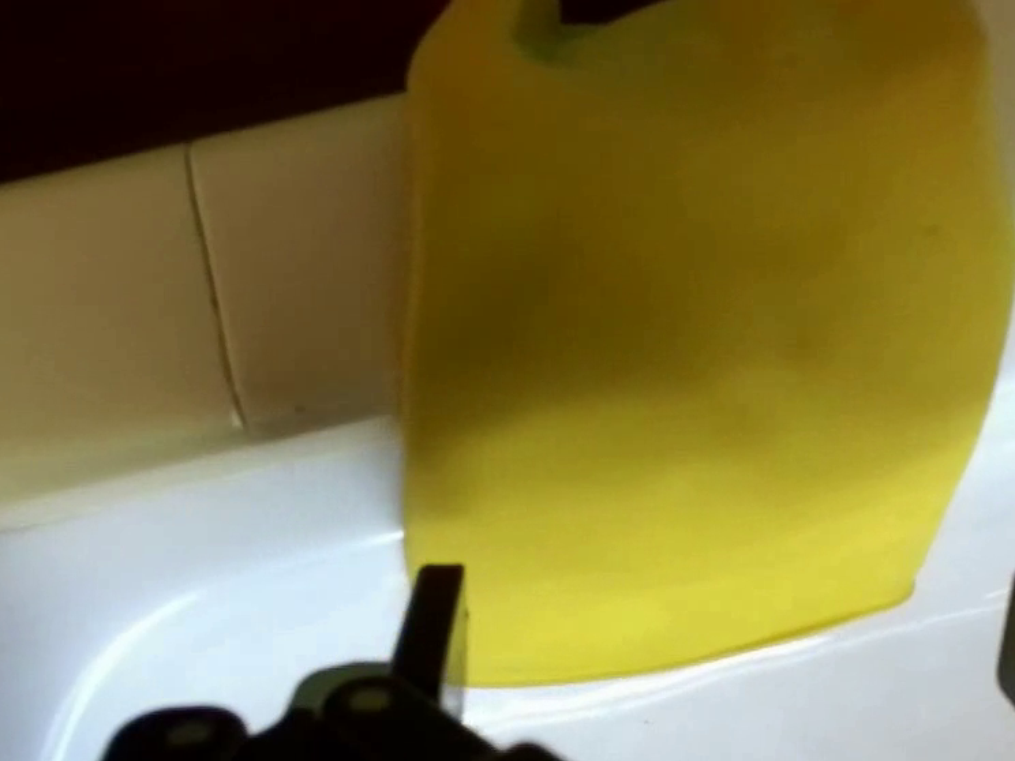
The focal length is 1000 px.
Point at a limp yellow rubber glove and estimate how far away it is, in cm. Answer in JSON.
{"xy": [714, 222], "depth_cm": 16.2}
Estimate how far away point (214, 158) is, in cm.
17.1
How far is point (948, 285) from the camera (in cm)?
16.6
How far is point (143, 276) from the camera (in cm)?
16.9
